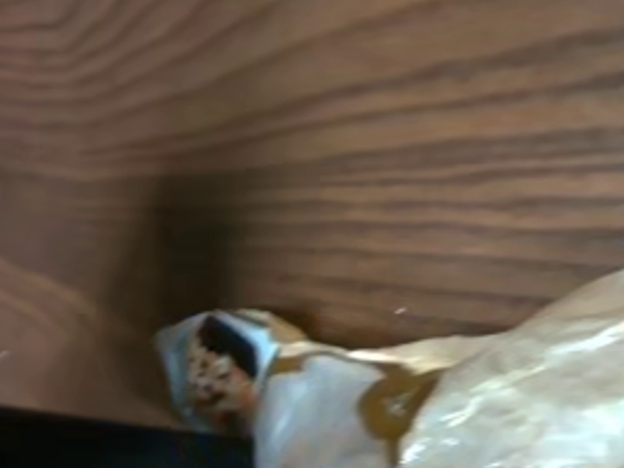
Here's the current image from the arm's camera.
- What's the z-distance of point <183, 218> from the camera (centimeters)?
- Looks like 25.4cm.
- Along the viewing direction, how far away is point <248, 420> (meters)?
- It's 0.223m away.
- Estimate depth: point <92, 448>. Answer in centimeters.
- The camera is 19.1cm from point <92, 448>.
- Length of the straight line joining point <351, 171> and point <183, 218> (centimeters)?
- Close to 7.6cm.
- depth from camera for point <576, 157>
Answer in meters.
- Depth: 0.150m.
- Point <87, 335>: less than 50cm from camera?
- Yes
